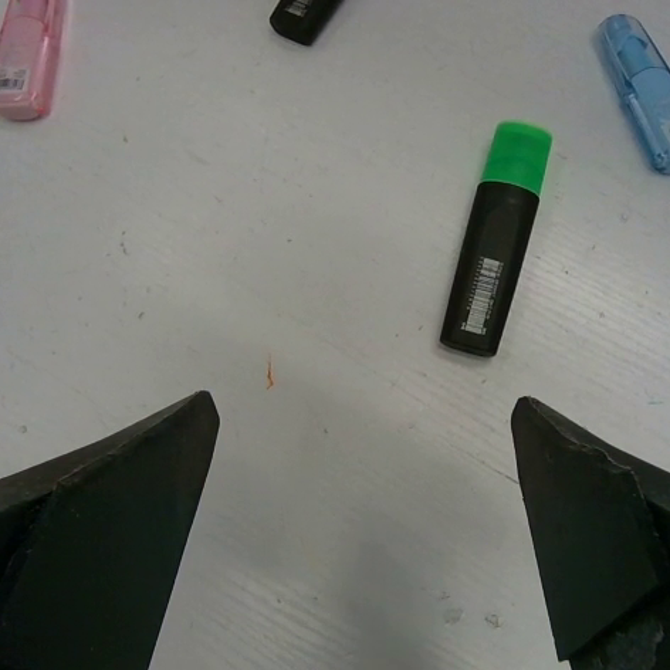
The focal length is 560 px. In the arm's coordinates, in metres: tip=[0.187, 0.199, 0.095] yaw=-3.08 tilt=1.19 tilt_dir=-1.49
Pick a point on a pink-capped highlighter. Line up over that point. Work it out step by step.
Pink-capped highlighter: pixel (19, 92)
Spot straight below the gripper: (376, 448)
Error right in the picture: about -0.168 m
Error up in the picture: about 0.158 m
Picture right, in the arm's axes = (cos(yaw), sin(yaw)) = (cos(-3.08), sin(-3.08)) = (-0.998, -0.062)
Picture up, in the arm's axes = (-sin(yaw), cos(yaw)) = (0.062, -0.998)
Move = error right * picture right + error up * picture up = -0.168 * (-0.998, -0.062) + 0.158 * (0.062, -0.998) = (0.177, -0.147) m
Target = tip + move = (0.187, 0.199) + (0.177, -0.147) = (0.364, 0.052) m
Length of the move = sqrt(0.177^2 + (-0.147)^2) = 0.230 m
Lined up to begin with (within 0.02 m)? 0.230 >= 0.02, so no
